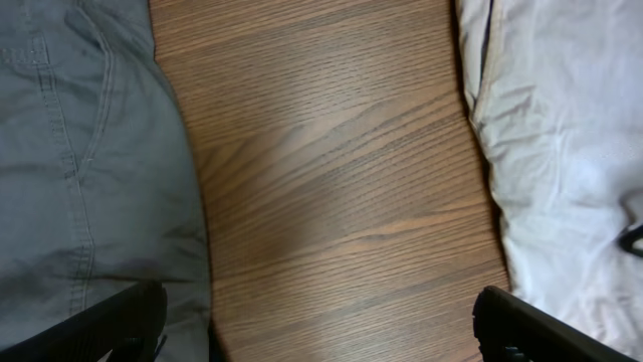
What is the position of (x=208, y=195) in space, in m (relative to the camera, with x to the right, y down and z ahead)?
(-0.110, 0.013, 0.313)

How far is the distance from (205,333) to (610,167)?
450 millimetres

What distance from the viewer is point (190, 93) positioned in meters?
0.301

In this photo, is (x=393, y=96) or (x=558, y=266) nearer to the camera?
(x=393, y=96)

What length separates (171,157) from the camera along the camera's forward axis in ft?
0.900

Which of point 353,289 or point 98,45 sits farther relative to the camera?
point 353,289

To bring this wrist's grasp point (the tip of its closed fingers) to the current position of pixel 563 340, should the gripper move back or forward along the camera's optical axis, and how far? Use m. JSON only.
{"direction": "back", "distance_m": 0.032}

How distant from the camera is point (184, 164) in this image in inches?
11.07

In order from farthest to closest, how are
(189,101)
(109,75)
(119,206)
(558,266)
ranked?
1. (558,266)
2. (189,101)
3. (119,206)
4. (109,75)

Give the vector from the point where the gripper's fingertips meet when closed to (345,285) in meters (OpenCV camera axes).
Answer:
(0.024, 0.073, 0.243)

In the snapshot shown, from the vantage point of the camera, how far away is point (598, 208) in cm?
35.7

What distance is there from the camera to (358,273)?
338 mm

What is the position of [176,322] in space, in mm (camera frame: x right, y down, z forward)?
(-126, 121, 279)

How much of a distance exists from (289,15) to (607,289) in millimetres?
457

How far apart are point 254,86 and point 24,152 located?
0.194 metres

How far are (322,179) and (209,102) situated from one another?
129 millimetres

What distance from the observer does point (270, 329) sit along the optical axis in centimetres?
33.6

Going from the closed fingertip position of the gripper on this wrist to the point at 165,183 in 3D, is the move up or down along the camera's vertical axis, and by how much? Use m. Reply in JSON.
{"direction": "up", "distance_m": 0.032}

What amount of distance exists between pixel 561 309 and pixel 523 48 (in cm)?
28.8

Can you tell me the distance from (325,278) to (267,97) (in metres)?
0.189

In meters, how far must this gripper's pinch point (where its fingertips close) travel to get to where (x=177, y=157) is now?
0.226

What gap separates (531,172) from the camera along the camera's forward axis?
344mm

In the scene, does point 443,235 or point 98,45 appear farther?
point 443,235

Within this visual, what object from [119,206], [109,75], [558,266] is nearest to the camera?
[109,75]

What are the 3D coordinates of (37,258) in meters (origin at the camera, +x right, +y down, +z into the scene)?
(-0.237, 0.064, 0.268)

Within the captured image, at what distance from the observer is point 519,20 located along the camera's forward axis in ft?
1.059

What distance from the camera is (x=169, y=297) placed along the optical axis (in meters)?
0.279
